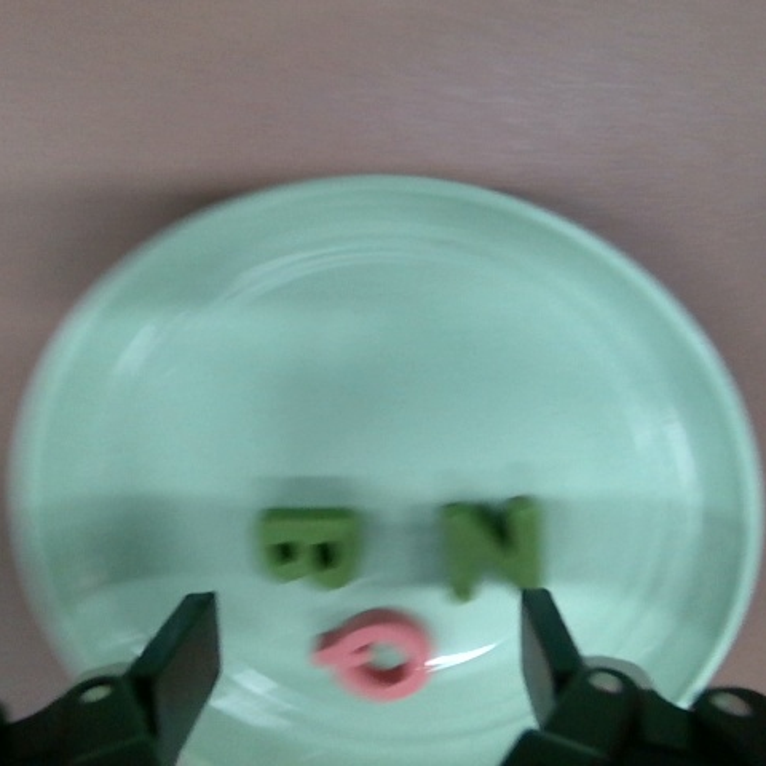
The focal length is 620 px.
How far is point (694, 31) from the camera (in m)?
0.149
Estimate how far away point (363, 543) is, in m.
0.190
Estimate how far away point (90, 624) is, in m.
0.181
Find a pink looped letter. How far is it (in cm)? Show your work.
Pixel: (371, 661)
Edge pixels: (338, 677), (428, 632)
Span in the image = sqrt((428 - 338)^2 + (677 - 632)^2) = 101 px
Physical span: about 3.3 cm
Depth = focal length * physical span / span in the image = 620 * 3.3 / 101 = 20.3 cm
